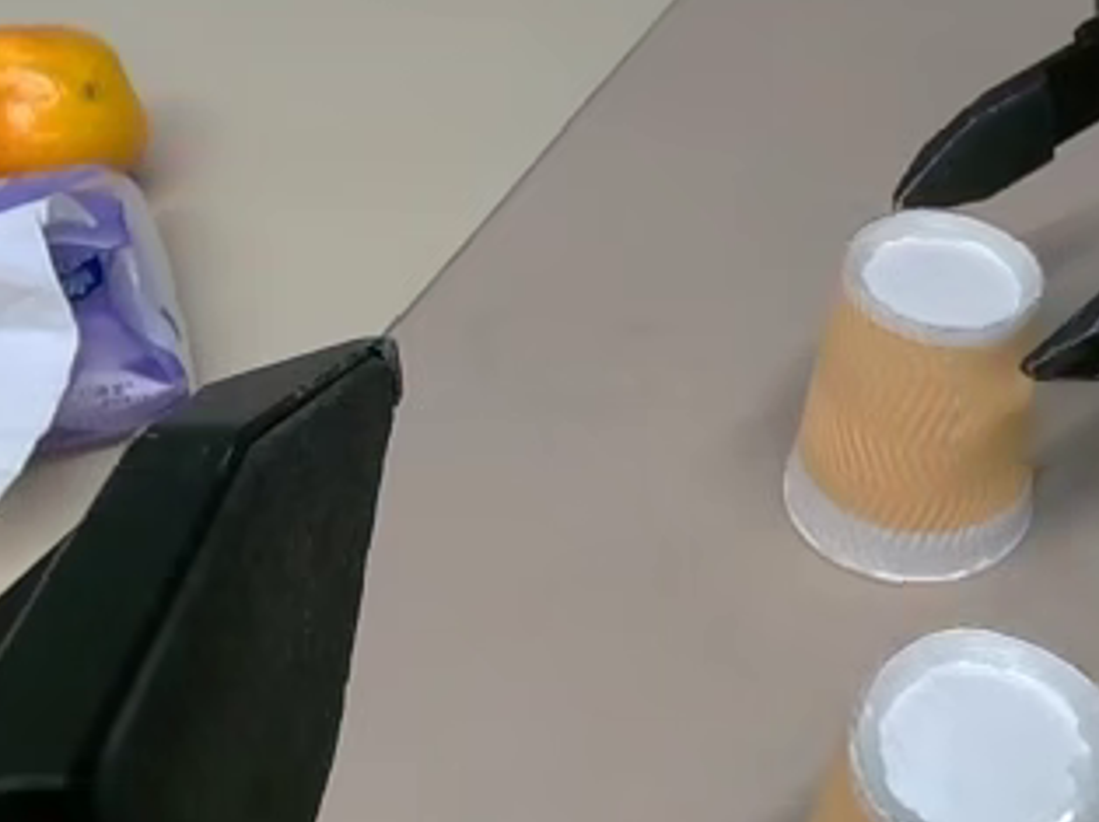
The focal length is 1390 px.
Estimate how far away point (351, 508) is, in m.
0.092
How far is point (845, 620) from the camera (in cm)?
37.0
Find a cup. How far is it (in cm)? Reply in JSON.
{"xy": [911, 463], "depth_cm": 36.5}
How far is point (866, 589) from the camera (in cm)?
37.8
